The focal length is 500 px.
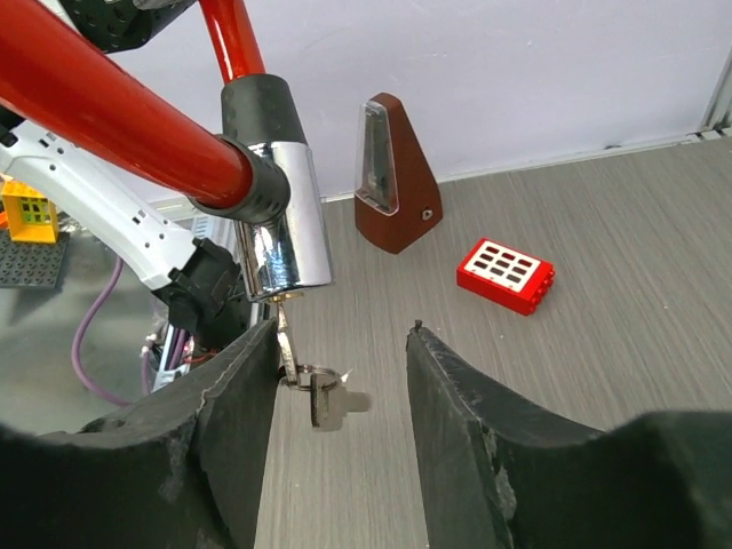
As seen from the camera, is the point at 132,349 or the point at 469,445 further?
the point at 132,349

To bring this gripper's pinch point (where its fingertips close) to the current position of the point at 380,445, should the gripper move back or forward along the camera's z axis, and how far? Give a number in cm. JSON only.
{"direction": "forward", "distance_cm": 37.1}

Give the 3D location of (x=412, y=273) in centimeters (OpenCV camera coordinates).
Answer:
(6.1, -0.1, 66.9)

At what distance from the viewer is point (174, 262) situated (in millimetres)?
512

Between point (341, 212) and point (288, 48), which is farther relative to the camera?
point (341, 212)

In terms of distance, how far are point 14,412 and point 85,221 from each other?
32.5 cm

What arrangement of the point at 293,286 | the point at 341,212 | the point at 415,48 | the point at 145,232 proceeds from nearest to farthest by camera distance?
the point at 293,286, the point at 145,232, the point at 415,48, the point at 341,212

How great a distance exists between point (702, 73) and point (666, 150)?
127mm

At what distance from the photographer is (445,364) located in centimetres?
10.7

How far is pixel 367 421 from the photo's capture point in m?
0.540

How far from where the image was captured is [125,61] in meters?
0.679

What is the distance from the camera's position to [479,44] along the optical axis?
2.291ft

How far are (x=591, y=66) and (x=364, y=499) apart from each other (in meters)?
0.669

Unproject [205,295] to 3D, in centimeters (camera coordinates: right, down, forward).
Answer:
(-17.4, 2.3, 52.9)

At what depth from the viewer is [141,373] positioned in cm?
62.9

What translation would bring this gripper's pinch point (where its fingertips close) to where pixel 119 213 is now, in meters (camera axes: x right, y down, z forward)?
(-0.237, -0.078, 0.333)

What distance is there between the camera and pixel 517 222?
699mm

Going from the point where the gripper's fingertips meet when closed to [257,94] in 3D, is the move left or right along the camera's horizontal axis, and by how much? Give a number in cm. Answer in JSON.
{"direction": "left", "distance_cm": 2.1}

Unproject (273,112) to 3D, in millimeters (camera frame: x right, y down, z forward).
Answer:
(-25, -43, 132)

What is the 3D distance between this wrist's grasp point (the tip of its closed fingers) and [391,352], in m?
0.452

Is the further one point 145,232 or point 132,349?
point 132,349

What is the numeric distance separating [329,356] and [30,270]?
1.706 feet

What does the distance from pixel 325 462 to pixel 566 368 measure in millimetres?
279

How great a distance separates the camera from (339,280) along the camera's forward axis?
682 mm

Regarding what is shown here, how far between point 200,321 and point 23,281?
39.4 cm

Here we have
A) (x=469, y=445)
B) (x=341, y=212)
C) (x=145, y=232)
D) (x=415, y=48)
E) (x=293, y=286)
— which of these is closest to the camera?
(x=469, y=445)

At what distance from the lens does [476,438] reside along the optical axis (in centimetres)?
6.7
